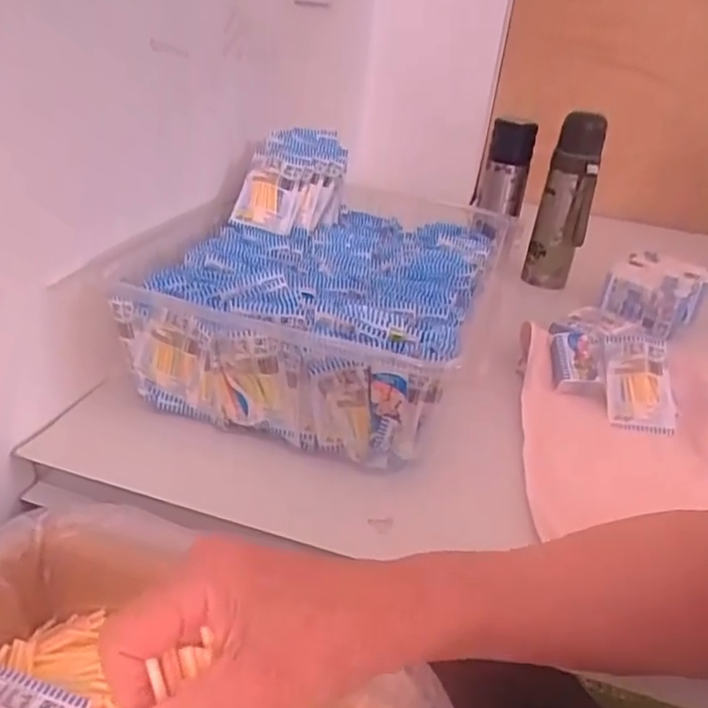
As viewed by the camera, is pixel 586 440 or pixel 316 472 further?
pixel 586 440

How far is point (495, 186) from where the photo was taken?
97.5cm

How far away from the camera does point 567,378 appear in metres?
0.682

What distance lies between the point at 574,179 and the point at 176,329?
2.102 feet

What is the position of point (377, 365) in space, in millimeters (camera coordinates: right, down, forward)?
(17, 9, 478)

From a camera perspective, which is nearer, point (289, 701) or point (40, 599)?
point (289, 701)

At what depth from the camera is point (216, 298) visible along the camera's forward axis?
57.7 cm

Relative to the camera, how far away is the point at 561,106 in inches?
44.27

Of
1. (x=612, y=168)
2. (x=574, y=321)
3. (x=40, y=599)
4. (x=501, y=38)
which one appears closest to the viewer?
(x=40, y=599)

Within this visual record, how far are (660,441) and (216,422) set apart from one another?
1.415ft

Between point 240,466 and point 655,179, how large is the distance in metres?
1.079

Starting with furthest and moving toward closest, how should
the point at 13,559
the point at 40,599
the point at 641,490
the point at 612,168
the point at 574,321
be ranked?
the point at 612,168
the point at 574,321
the point at 641,490
the point at 40,599
the point at 13,559

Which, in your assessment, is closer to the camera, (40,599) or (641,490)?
(40,599)

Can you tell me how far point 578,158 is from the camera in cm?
91.7

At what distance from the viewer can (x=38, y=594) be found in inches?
17.45

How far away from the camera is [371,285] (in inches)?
25.33

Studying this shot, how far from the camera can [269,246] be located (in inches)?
27.39

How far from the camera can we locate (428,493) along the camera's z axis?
53.6cm

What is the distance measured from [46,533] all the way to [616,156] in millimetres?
1104

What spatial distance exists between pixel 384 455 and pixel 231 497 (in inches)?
5.12

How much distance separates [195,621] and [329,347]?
0.877ft

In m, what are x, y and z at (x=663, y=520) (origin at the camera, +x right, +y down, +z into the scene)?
(0.153, 0.083, 0.317)

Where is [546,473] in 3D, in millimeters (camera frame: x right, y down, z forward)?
(173, 107, 576)
